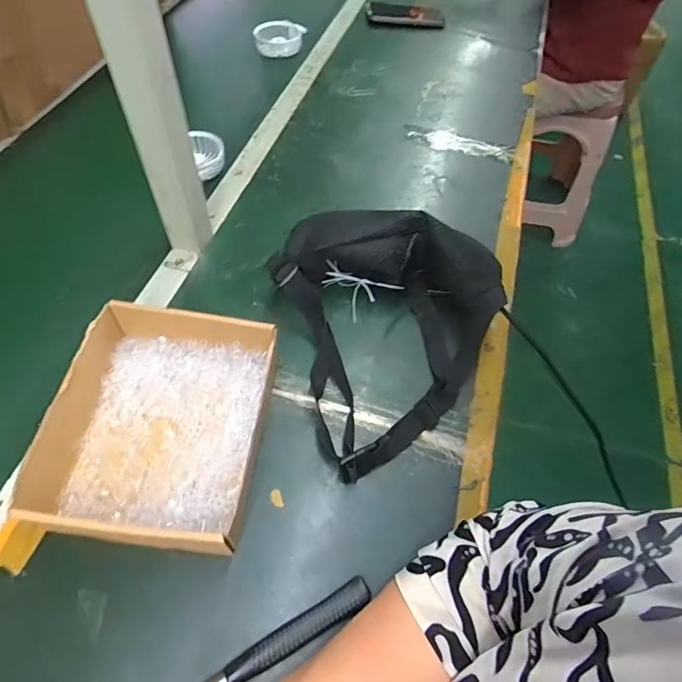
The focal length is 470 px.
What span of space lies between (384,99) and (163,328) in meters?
0.589

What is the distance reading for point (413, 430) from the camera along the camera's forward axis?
48.3cm

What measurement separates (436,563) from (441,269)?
1.028ft

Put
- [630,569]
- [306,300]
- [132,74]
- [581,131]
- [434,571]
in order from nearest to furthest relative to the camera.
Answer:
[630,569] < [434,571] < [132,74] < [306,300] < [581,131]

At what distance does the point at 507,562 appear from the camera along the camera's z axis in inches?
12.99

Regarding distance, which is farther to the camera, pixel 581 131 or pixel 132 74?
pixel 581 131

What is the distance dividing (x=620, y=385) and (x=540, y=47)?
0.836 meters

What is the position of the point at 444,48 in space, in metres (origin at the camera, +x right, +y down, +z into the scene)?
(0.212, -0.596, 0.965)

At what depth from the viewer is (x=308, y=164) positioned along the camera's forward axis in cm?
72.1

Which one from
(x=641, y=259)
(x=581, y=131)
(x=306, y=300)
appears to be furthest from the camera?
(x=641, y=259)

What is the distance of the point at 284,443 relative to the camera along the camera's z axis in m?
0.482

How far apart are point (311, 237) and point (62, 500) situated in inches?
14.01

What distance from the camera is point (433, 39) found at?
3.180ft

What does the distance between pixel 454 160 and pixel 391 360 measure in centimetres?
39.2

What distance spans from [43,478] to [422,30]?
1.052 m

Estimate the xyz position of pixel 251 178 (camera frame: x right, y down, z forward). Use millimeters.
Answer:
(-131, -238, 694)

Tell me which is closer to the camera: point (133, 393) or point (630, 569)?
point (630, 569)

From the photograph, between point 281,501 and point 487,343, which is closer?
point 281,501

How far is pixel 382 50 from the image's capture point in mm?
908

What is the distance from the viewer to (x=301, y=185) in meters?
0.691

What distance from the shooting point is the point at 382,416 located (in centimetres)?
50.4

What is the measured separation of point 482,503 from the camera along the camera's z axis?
458 mm

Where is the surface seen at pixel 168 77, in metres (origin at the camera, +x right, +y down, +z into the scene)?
(-0.164, -0.249, 0.448)
